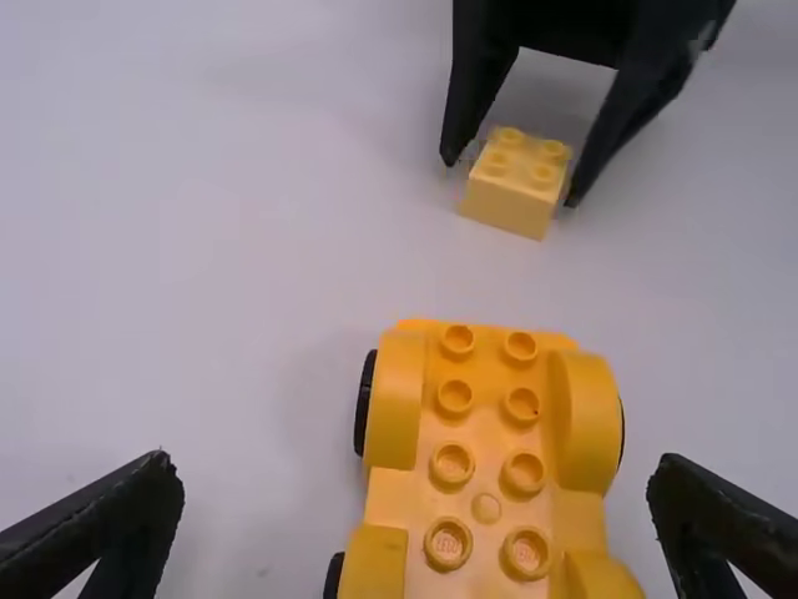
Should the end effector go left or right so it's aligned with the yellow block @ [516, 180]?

I'm going with right.

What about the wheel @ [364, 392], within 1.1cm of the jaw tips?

no

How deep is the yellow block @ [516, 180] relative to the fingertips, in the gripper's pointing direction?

I'd say 4.0in.

